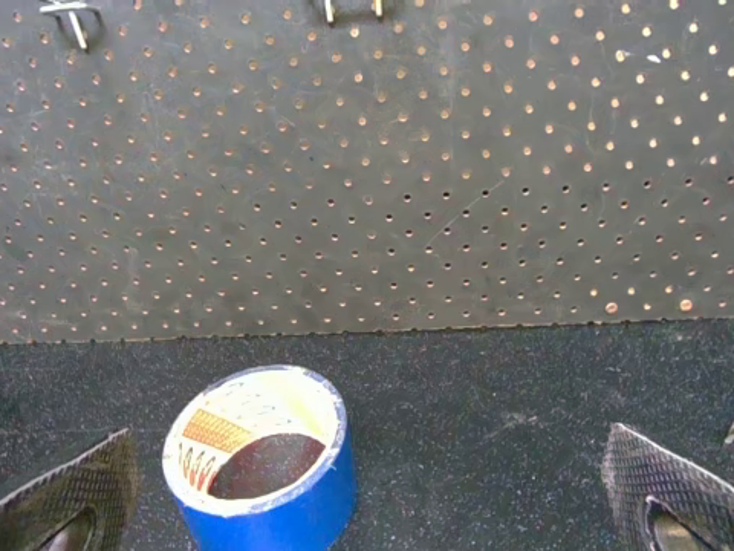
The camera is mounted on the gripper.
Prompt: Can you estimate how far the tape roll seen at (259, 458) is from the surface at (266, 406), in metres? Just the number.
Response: 0.034

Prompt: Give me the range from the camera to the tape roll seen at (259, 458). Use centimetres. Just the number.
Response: 28.7

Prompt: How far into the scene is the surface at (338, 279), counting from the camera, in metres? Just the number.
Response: 0.367

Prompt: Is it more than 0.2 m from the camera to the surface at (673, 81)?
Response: Yes.

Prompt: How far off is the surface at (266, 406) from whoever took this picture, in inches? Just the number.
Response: 11.0

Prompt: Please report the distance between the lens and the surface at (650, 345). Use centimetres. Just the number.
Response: 34.2

